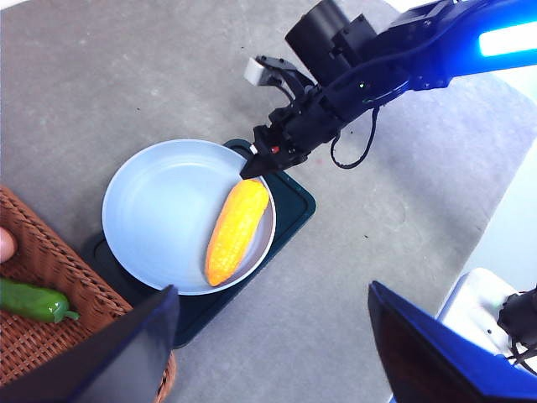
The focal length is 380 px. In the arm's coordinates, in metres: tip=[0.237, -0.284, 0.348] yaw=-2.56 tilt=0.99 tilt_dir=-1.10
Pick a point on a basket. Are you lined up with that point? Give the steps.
Basket: at (50, 253)
Going straight down, the gripper lands: below the picture
Gap right in the picture ≈ -0.183 m
Gap up in the picture ≈ 0.131 m
Picture right, in the arm's axes = (cos(yaw), sin(yaw)) = (cos(-2.56), sin(-2.56)) = (-0.836, -0.549)
Picture up, in the arm's axes = (-sin(yaw), cos(yaw)) = (0.549, -0.836)
Move = gap right × picture right + gap up × picture up = -0.183 × (-0.836, -0.549) + 0.131 × (0.549, -0.836) = (0.225, -0.009) m
Goal = tip + move = (0.237, -0.284) + (0.225, -0.009) = (0.462, -0.293) m
Length of the move = √(0.225² + (-0.009)²) = 0.225 m
Lined up (within 0.02 m)? 0.225 ≥ 0.02, so no
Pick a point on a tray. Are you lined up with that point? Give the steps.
Tray: at (294, 206)
Going straight down, the gripper lands: below the picture
Gap right in the picture ≈ 0.077 m
Gap up in the picture ≈ 0.258 m
Picture right, in the arm's axes = (cos(yaw), sin(yaw)) = (cos(-2.56), sin(-2.56)) = (-0.836, -0.549)
Picture up, in the arm's axes = (-sin(yaw), cos(yaw)) = (0.549, -0.836)
Move = gap right × picture right + gap up × picture up = 0.077 × (-0.836, -0.549) + 0.258 × (0.549, -0.836) = (0.077, -0.258) m
Goal = tip + move = (0.237, -0.284) + (0.077, -0.258) = (0.314, -0.542) m
Length of the move = √(0.077² + (-0.258)²) = 0.269 m
Lined up (within 0.02 m)? 0.269 ≥ 0.02, so no
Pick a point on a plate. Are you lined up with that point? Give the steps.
Plate: at (160, 218)
Going straight down, the gripper lands: below the picture
Gap right in the picture ≈ -0.098 m
Gap up in the picture ≈ 0.215 m
Picture right, in the arm's axes = (cos(yaw), sin(yaw)) = (cos(-2.56), sin(-2.56)) = (-0.836, -0.549)
Picture up, in the arm's axes = (-sin(yaw), cos(yaw)) = (0.549, -0.836)
Move = gap right × picture right + gap up × picture up = -0.098 × (-0.836, -0.549) + 0.215 × (0.549, -0.836) = (0.200, -0.126) m
Goal = tip + move = (0.237, -0.284) + (0.200, -0.126) = (0.437, -0.410) m
Length of the move = √(0.200² + (-0.126)²) = 0.236 m
Lined up (within 0.02 m)? 0.236 ≥ 0.02, so no
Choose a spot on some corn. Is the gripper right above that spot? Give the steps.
Corn: at (237, 231)
Going straight down, the gripper lands: below the picture
Gap right in the picture ≈ -0.003 m
Gap up in the picture ≈ 0.187 m
Picture right, in the arm's axes = (cos(yaw), sin(yaw)) = (cos(-2.56), sin(-2.56)) = (-0.836, -0.549)
Picture up, in the arm's axes = (-sin(yaw), cos(yaw)) = (0.549, -0.836)
Move = gap right × picture right + gap up × picture up = -0.003 × (-0.836, -0.549) + 0.187 × (0.549, -0.836) = (0.105, -0.155) m
Goal = tip + move = (0.237, -0.284) + (0.105, -0.155) = (0.342, -0.439) m
Length of the move = √(0.105² + (-0.155)²) = 0.187 m
Lined up (within 0.02 m)? 0.187 ≥ 0.02, so no
